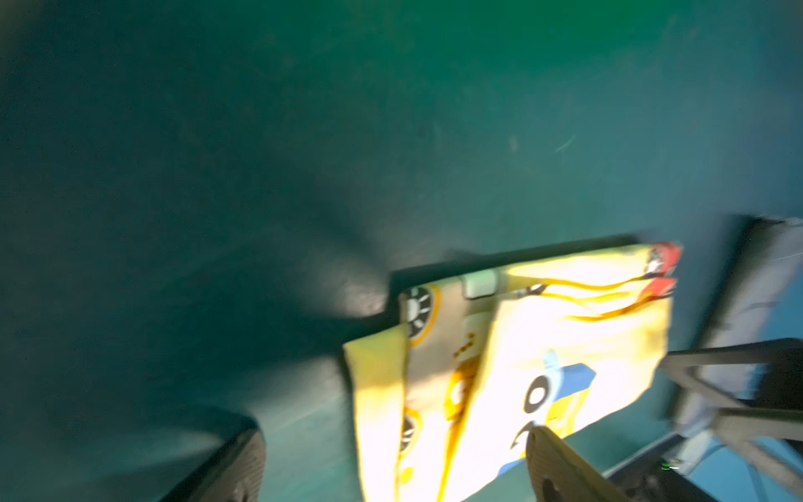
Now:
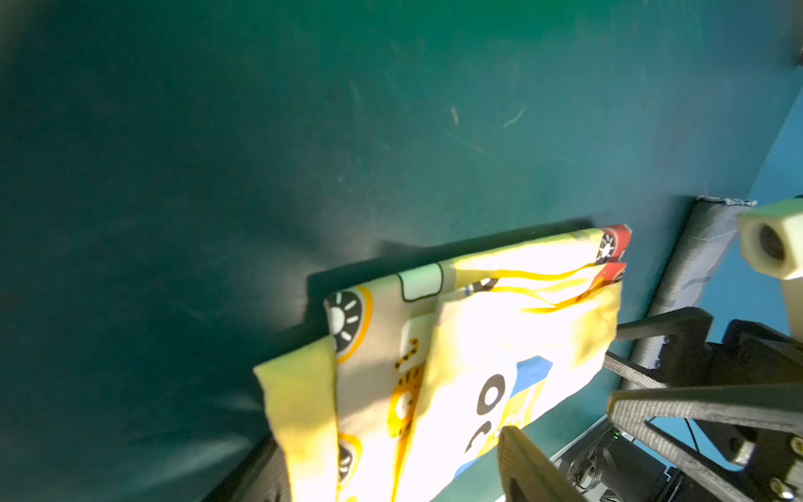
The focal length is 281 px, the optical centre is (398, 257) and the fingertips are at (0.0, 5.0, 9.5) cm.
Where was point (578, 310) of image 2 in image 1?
[623, 322]
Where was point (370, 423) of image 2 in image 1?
[431, 403]
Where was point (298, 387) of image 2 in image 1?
[377, 362]
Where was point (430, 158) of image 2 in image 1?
[492, 179]
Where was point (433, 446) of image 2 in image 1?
[482, 436]
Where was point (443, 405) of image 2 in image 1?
[494, 396]
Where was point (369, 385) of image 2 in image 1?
[432, 368]
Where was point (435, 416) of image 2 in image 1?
[485, 406]
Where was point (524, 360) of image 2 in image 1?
[568, 365]
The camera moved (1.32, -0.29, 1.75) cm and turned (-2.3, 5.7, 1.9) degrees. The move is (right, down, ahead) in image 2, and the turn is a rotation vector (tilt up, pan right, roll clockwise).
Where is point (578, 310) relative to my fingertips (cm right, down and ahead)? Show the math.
In image 1: (623, 322)
Lens distortion: small
Without the rotation = (623, 322) rotated by (2.3, -5.7, -1.9) degrees = (581, 300)
Disparity in y = 300 - 310 = -10 px
Pixels from centre = 300 - 257 = 43 px
Depth = (focal length * move down - pixels from centre * move ahead) / disparity = (281 * (-0.29) - 43 * 1.75) / (-10) = (-81.49 - 75.25) / (-10) = -156.74 / (-10) = 15.7 cm
Right of the camera: about 10.1 cm
Down from the camera: about 2.8 cm
Offset = (right, down, depth) - fingertips = (10.1, 2.8, 15.7) - (0.0, 5.0, 9.5) = (10.1, -2.2, 6.2) cm
Between the fingers? no
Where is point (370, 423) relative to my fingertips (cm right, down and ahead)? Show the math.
In image 1: (431, 403)
Lens distortion: small
Without the rotation = (431, 403) rotated by (2.3, -5.7, -1.9) degrees = (407, 387)
Disparity in x = 407 - 370 = 37 px
Pixels from centre = 407 - 398 = 9 px
Depth = (focal length * move right - pixels from centre * move ahead) / disparity = (281 * 1.32 - 9 * 1.75) / 37 = (370.92 - 15.75) / 37 = 355.17 / 37 = 9.6 cm
Right of the camera: about -0.9 cm
Down from the camera: about 5.3 cm
Offset = (right, down, depth) - fingertips = (-0.9, 5.3, 9.6) - (0.0, 5.0, 9.5) = (-0.9, 0.3, 0.1) cm
Between the fingers? yes
